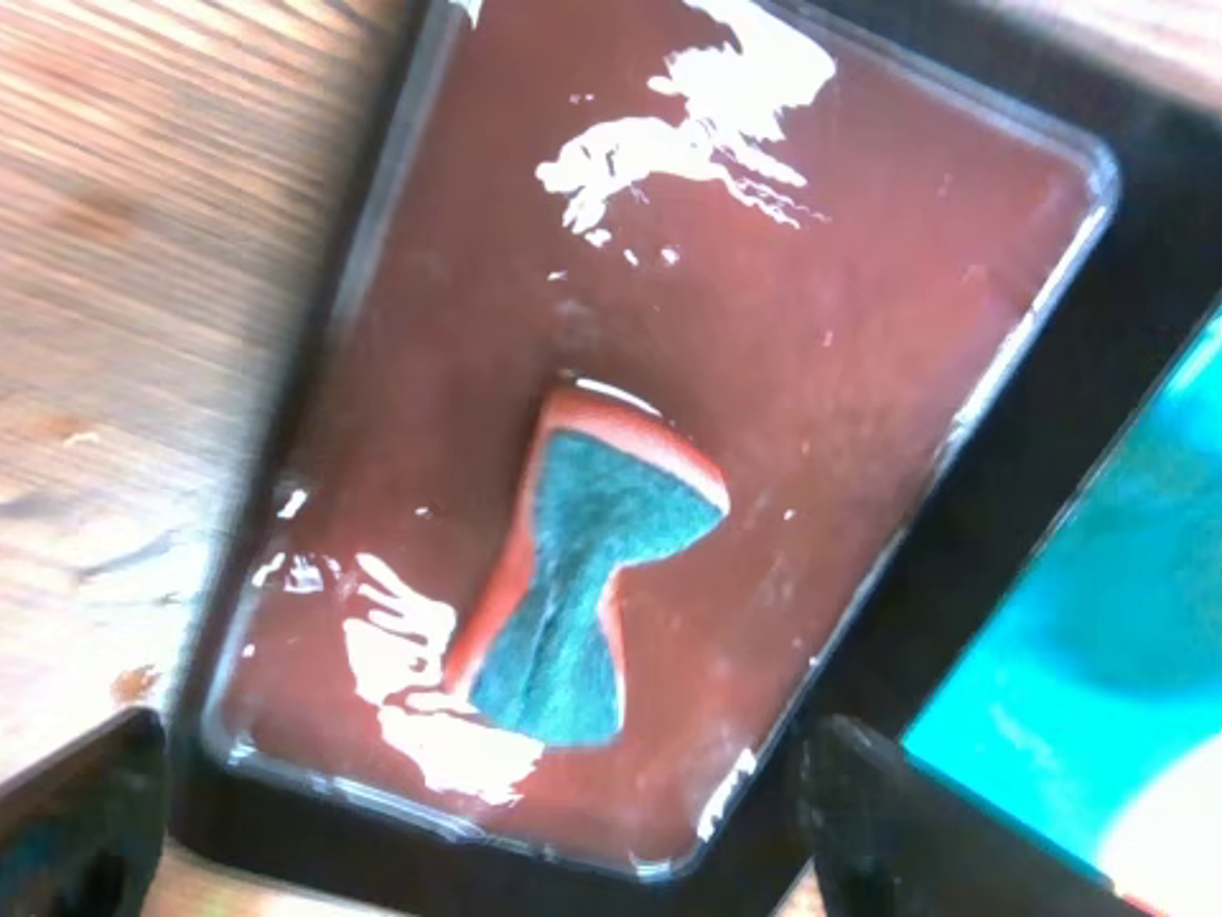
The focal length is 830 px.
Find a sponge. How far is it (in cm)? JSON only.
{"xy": [625, 495], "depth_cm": 20.3}
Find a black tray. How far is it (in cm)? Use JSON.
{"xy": [1202, 207], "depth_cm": 18.8}
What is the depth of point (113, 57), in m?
0.20
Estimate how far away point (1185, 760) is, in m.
0.27
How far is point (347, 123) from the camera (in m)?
0.20
